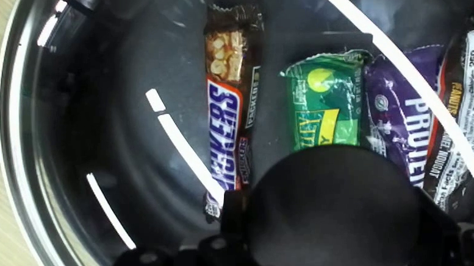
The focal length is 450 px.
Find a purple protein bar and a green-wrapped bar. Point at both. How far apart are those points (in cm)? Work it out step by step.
Purple protein bar: at (399, 124), depth ≈ 24.5 cm
Green-wrapped bar: at (325, 100), depth ≈ 24.7 cm
Gap across the image ≈ 4.2 cm
Depth gap = 24.7 - 24.5 = 0.2 cm
Straight-line distance = √(gap across the image² + depth gap²) = √(4.2² + 0.2²) = 4.2 cm
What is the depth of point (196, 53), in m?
0.268
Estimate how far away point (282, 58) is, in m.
0.267
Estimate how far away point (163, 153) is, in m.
0.287
